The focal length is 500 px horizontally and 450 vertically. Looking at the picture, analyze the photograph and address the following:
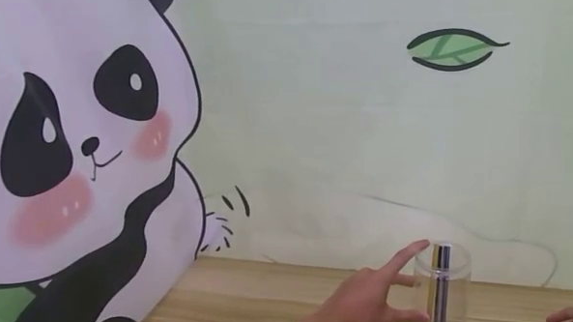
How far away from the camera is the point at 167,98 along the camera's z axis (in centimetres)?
80.0

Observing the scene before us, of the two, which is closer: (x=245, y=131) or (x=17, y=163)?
(x=17, y=163)

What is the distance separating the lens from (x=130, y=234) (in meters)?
0.763

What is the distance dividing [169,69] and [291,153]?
23.5 centimetres

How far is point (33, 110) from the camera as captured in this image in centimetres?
53.0

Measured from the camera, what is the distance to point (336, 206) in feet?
2.807

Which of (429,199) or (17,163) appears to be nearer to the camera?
(17,163)

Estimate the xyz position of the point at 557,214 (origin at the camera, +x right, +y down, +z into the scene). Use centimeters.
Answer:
(43.0, 9.7, 74.7)

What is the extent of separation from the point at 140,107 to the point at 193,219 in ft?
0.943

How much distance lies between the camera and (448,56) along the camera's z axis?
27.07 inches

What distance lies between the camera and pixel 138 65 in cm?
70.5

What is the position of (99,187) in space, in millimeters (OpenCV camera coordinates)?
(-225, 35, 667)

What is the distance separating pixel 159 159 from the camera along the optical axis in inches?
31.34

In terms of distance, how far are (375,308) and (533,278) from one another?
0.378 m

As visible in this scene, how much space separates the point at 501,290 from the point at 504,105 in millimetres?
364

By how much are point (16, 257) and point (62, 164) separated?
0.354 ft

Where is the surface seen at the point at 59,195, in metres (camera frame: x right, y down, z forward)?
(-0.234, 0.039, 0.576)

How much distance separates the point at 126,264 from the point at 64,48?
0.341 meters

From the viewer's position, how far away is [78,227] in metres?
0.623

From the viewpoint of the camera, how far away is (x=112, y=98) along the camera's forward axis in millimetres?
680
